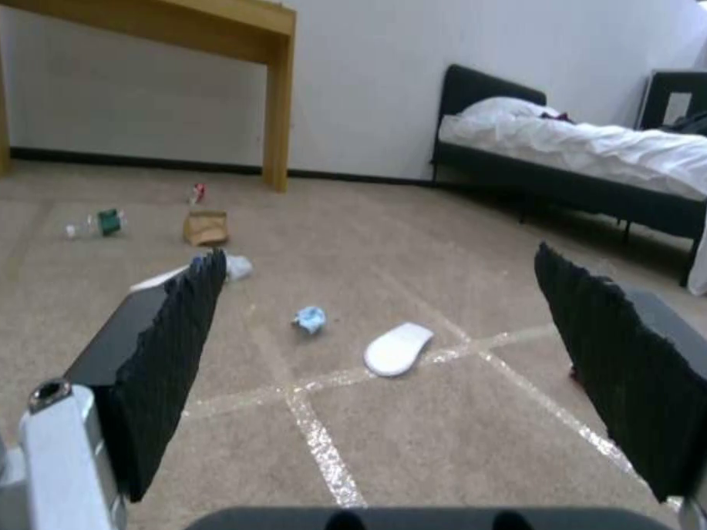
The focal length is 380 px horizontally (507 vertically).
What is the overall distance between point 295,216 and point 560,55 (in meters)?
3.547

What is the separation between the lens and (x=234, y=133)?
2.522 meters

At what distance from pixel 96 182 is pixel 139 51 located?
719 mm

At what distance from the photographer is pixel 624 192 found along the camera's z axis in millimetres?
2106

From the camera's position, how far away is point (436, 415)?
29.65 inches

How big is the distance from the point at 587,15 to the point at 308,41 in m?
3.260

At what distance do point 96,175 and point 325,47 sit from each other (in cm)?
159.1

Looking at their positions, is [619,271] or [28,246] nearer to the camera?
[28,246]

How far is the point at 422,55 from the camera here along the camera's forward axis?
310.4 cm

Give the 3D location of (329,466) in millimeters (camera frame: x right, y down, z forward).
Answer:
(-38, 244, 605)

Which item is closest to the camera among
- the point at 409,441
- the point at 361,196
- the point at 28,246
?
the point at 409,441

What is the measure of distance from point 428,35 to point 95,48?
235.6cm

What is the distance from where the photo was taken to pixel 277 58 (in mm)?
2297

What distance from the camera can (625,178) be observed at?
2.094 metres

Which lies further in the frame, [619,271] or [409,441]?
[619,271]

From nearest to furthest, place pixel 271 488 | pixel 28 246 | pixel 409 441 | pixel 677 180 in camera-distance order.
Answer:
1. pixel 271 488
2. pixel 409 441
3. pixel 28 246
4. pixel 677 180

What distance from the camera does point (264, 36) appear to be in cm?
232.5

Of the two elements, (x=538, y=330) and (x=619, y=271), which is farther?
(x=619, y=271)

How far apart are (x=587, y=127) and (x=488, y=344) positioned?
189.9 centimetres

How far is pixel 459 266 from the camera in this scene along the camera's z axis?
1.609 metres

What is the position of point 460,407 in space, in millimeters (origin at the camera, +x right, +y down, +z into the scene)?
(225, 224, 789)

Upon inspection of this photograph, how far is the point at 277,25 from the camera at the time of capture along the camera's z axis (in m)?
2.110

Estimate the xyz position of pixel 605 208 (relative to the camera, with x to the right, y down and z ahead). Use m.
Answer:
(1.485, -0.251, 2.212)
